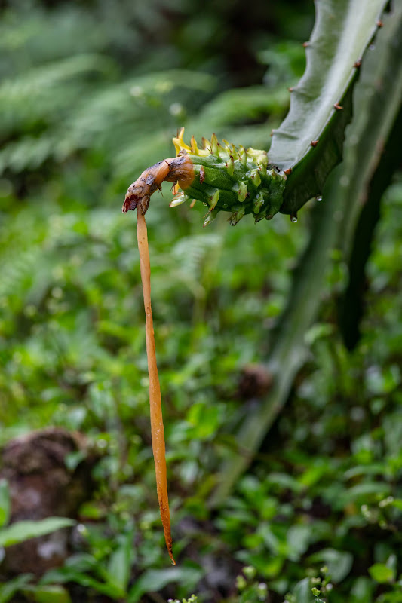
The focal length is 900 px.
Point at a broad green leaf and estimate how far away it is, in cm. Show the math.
Position in the image: (334, 562)
Opposite edges: (311, 555), (350, 570)
Size in the image = sqrt((350 - 311)^2 + (570 - 555)^2) = 42 px
Physical size ≈ 3.1 cm
Depth = focal length * physical size / size in the image = 900 * 3.1 / 42 = 66.4 cm
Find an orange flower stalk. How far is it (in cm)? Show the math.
Position in the image: (141, 204)
Opposite edges: (153, 165), (174, 563)
Size in the image = sqrt((174 - 153)^2 + (563 - 165)^2) = 399 px
Physical size ≈ 23.4 cm
Depth = focal length * physical size / size in the image = 900 * 23.4 / 399 = 52.8 cm
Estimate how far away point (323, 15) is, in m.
0.67
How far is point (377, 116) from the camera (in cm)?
75.4
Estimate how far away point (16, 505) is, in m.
0.71
